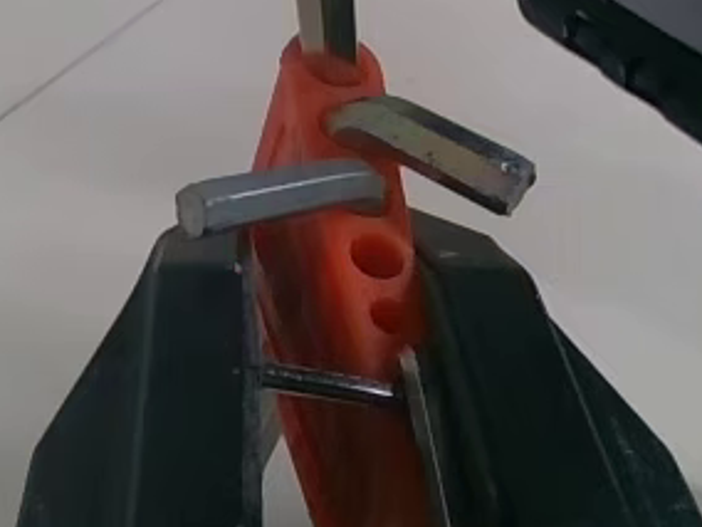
how far is it point [446, 345] to point [431, 238]
(Unit: millimetres) Return JSON.

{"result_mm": 16}

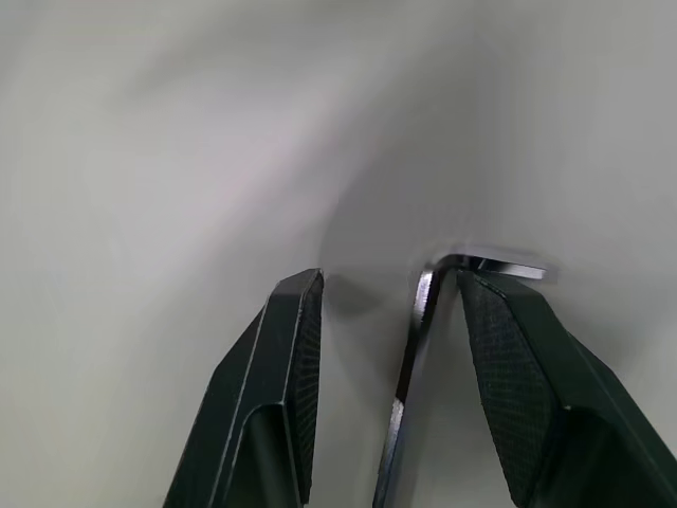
how far is it point [600, 331] to point [207, 403]
(Unit: millimetres) Return JSON.

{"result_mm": 84}

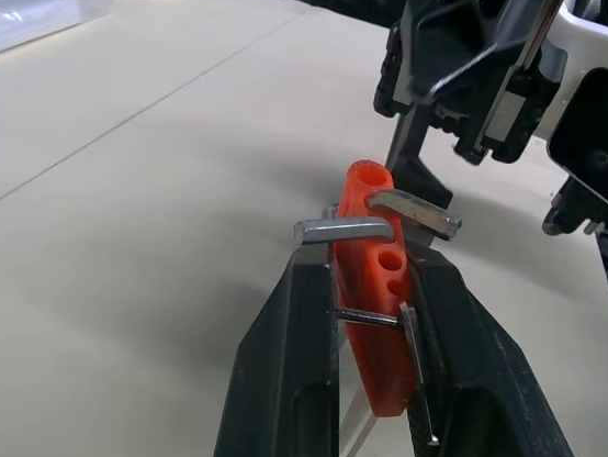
how far is it point [339, 212] to point [431, 312]
(Unit: millimetres) Return JSON.

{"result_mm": 50}

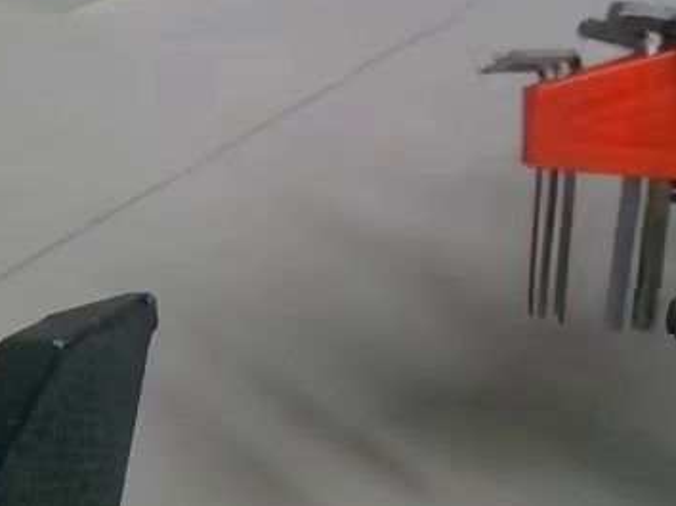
how far is it point [228, 214] to point [436, 403]
(Unit: millimetres) Return JSON.

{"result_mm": 106}

